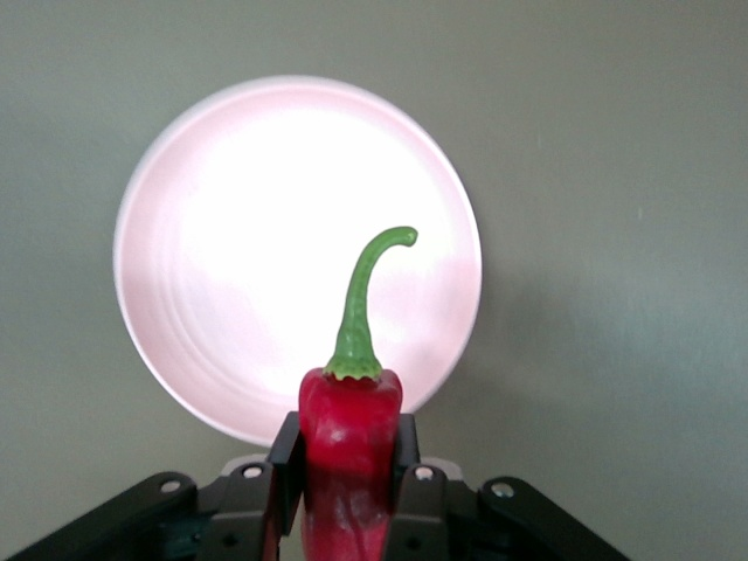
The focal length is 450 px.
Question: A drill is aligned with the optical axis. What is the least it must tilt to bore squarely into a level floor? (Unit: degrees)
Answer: 4

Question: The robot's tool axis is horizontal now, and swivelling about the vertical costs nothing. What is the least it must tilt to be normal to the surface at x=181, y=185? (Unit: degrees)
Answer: 68

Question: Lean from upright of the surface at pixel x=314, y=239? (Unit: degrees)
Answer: 89

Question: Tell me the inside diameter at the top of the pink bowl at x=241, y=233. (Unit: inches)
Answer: 7

